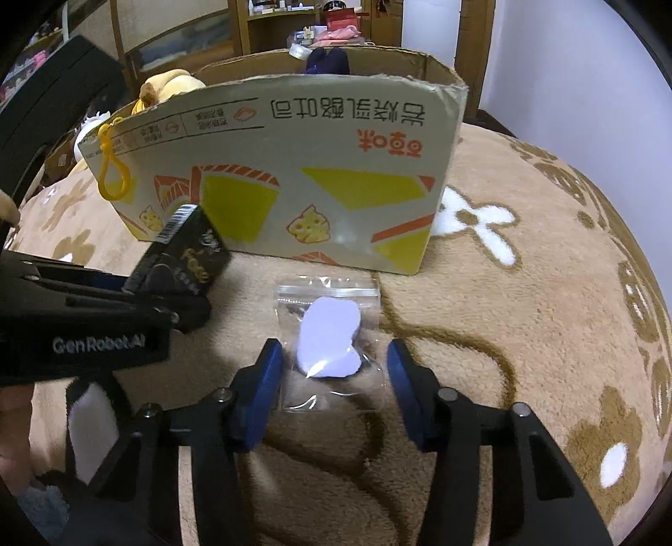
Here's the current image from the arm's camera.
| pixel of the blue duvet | Can't see any blue duvet. |
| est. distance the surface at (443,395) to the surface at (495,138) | 36 cm. |
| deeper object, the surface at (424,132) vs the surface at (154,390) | The surface at (154,390). |
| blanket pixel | (546,293) |
